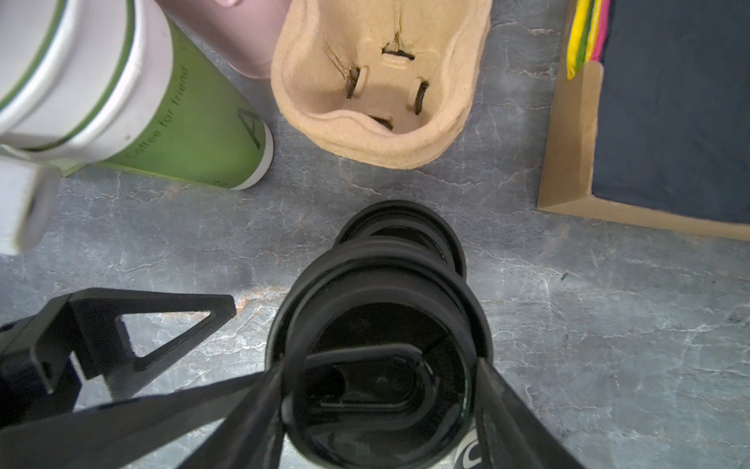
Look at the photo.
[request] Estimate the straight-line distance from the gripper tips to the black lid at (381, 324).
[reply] About 2 cm from the black lid at (381, 324).
